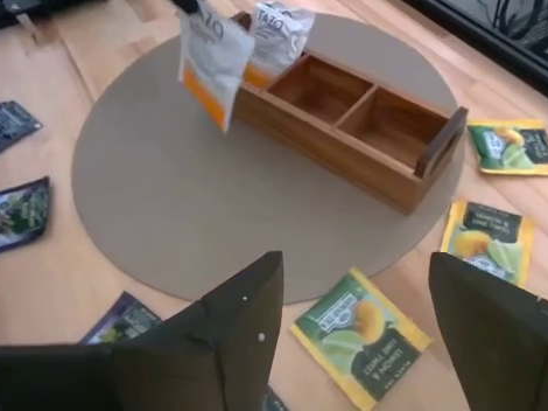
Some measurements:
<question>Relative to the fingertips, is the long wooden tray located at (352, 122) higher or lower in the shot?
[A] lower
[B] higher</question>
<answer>[B] higher</answer>
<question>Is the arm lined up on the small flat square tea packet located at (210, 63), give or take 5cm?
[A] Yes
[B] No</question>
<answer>[B] No</answer>
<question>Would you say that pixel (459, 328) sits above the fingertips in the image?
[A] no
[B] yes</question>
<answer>[A] no</answer>
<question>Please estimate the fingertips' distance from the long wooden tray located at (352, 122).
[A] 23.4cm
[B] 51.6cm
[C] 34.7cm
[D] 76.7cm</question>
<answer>[A] 23.4cm</answer>
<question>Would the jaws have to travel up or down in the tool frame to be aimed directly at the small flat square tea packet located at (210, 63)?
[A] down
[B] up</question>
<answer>[B] up</answer>
